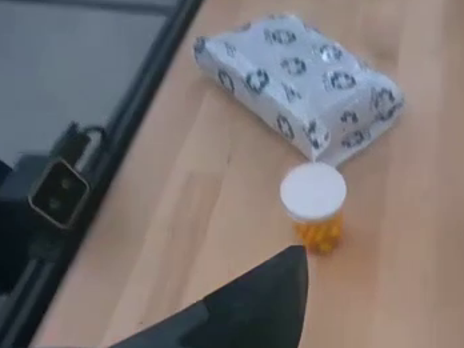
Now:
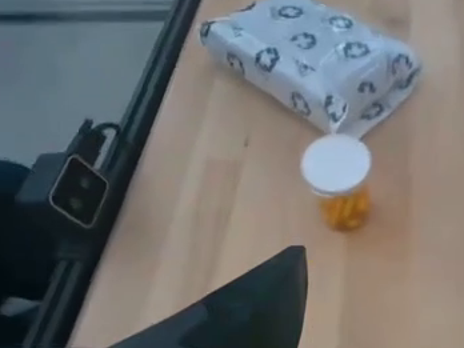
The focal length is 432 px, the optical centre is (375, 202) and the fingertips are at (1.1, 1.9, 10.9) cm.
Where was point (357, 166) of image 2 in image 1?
[333, 195]
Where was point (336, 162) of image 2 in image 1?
[313, 190]
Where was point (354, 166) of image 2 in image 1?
[329, 195]
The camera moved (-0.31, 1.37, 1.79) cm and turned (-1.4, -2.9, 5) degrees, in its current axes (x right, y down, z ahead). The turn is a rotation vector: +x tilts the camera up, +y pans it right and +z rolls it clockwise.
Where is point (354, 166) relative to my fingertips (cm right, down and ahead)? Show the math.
Match in image 1: (329, 195)
Lens distortion: small
Corrected for the turn = (329, 195) rotated by (1.4, 2.9, -5) degrees = (350, 188)
Disparity in y = 188 - 166 = 22 px
Pixels from centre = 188 - 202 = -14 px
Depth = (focal length × move down - pixels from centre × move ahead) / disparity = (432 × 1.37 - (-14) × 1.79) / 22 = (591.84 - (-25.06)) / 22 = 616.9 / 22 = 28.0 cm
Right of the camera = (x - centre x) × depth / focal length = (354 - 375) × 28.0 / 432 = -1.4 cm
Down from the camera = (y - centre y) × depth / focal length = (166 - 202) × 28.0 / 432 = -2.3 cm
From the fingertips = (right, down, depth) - fingertips = (-1.4, -2.3, 28.0) - (1.1, 1.9, 10.9) = (-2.5, -4.2, 17.1) cm
Between the fingers? no
